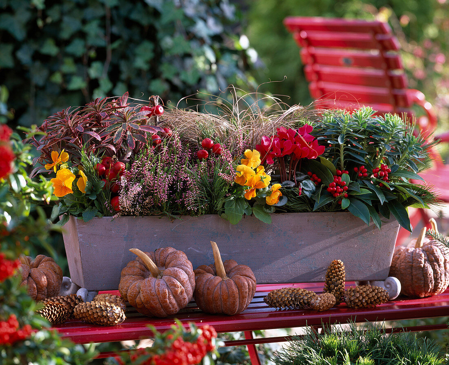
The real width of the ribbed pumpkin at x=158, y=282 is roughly 128 millimetres.
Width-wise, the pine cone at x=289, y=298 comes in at 36 millimetres.
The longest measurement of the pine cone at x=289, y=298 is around 95 millimetres.
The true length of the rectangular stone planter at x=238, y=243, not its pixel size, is 618 millimetres.
